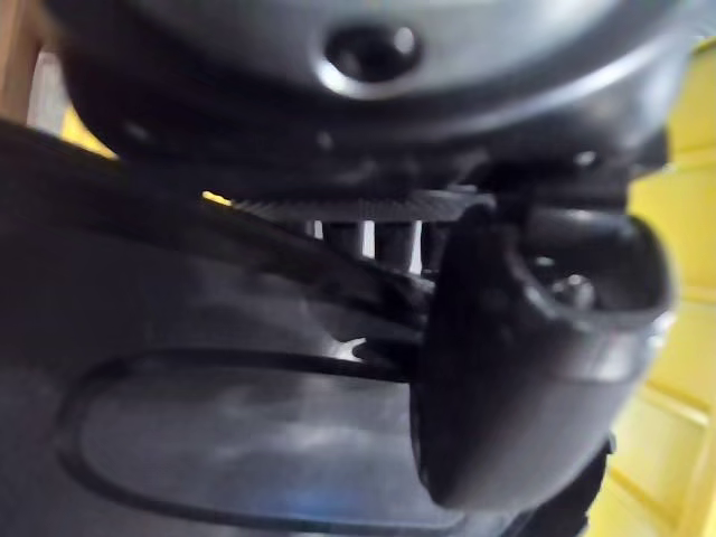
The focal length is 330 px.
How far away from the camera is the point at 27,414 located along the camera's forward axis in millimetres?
75

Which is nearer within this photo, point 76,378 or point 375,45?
point 375,45

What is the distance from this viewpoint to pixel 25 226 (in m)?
0.063

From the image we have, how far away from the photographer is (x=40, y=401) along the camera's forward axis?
76 mm

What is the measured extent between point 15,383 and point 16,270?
27mm

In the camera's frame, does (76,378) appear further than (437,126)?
Yes

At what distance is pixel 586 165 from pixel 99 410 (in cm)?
11.7

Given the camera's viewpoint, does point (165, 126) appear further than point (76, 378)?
No

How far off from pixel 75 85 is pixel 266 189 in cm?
2.9

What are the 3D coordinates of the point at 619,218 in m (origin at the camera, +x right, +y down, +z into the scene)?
(0.039, -0.011, 0.053)

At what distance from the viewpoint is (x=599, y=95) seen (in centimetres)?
4.5

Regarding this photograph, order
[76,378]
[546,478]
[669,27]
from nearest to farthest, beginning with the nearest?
[669,27], [546,478], [76,378]

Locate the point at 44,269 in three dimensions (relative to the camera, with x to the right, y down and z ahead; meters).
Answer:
(-0.067, -0.003, 0.067)

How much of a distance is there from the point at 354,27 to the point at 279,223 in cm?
4.5

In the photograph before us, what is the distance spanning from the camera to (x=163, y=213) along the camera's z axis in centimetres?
6.8

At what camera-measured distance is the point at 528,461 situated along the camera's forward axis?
2.24 inches

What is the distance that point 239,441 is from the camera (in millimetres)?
89

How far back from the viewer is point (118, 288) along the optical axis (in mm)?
74

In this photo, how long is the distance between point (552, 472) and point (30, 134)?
107 millimetres

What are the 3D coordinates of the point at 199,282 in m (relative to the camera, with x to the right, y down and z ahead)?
(-0.040, -0.001, 0.077)

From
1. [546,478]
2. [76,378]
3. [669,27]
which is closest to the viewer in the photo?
[669,27]

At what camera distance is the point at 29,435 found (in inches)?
3.01

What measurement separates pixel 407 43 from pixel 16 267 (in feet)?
0.275
